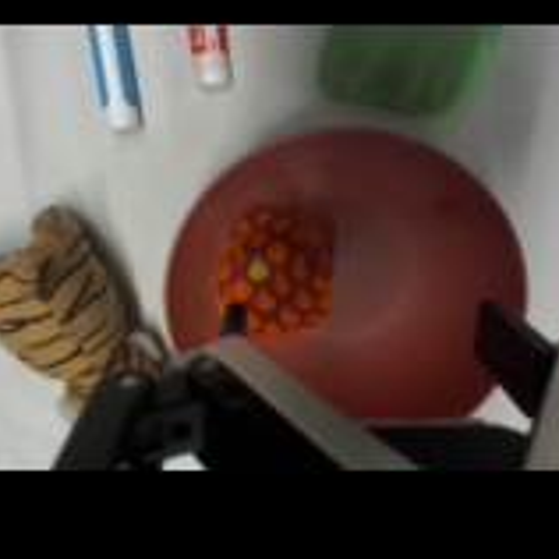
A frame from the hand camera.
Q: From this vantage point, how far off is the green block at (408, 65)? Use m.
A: Roughly 0.192 m.
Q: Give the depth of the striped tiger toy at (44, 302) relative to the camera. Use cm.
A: Roughly 20.9 cm.
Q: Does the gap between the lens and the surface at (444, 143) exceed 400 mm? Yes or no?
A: No.
